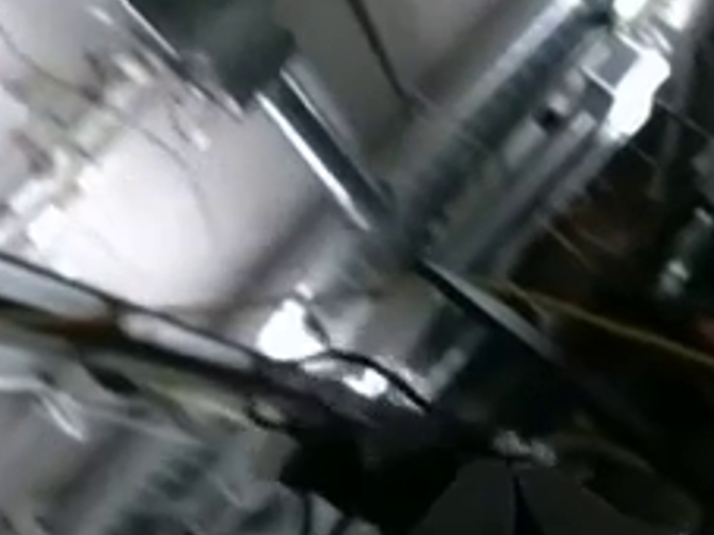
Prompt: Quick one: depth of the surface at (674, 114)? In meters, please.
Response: Depth: 4.981 meters.

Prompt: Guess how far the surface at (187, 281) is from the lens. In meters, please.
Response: Maybe 4.042 meters.

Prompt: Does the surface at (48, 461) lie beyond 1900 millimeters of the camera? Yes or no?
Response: Yes

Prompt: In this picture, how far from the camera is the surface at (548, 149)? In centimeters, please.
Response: Roughly 495.5 centimeters.

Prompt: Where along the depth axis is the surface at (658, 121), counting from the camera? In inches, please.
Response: I'd say 196.9 inches.

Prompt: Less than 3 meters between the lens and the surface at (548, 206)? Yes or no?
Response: No

